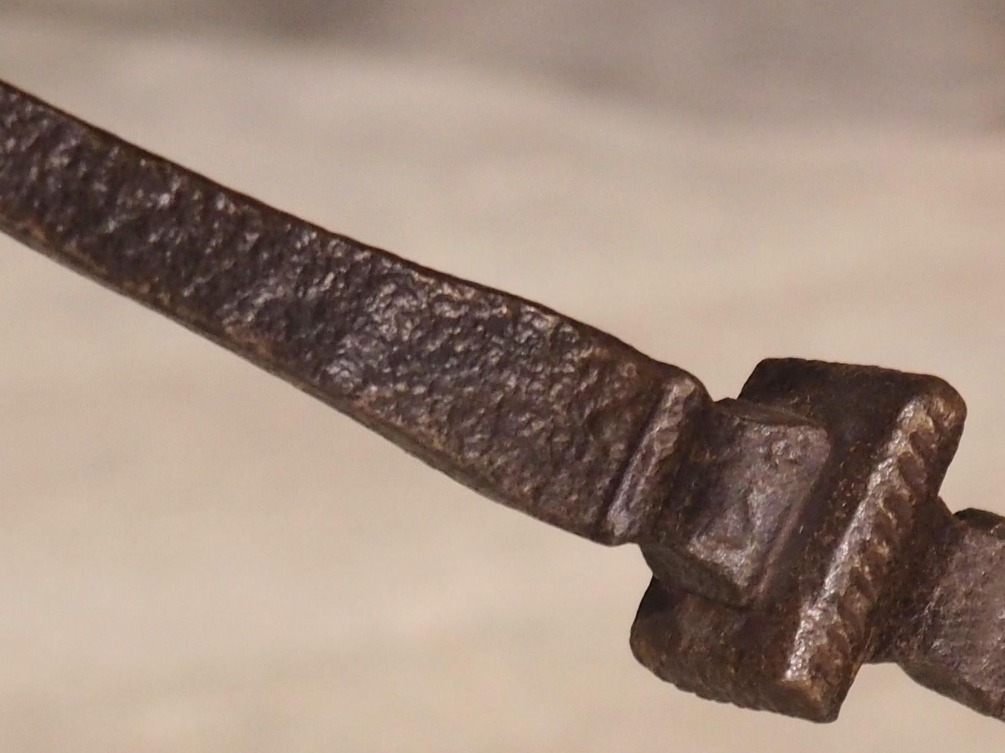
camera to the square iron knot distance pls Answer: 54.2 cm
